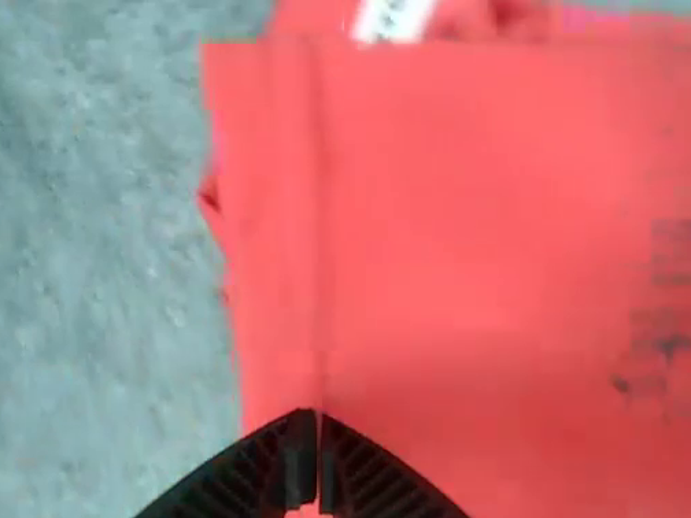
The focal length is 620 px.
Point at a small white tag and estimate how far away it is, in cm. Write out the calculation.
Position in the image: (396, 21)
Opposite edges: (355, 21), (427, 21)
Size in pixels = 427 − 355 = 72 px
Actual size ≈ 1.3 cm
Depth = focal length × actual size ÷ size in pixels = 620 × 1.3 ÷ 72 = 11.2 cm
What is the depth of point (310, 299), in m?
0.13
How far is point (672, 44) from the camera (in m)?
0.11
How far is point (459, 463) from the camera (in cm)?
14.4
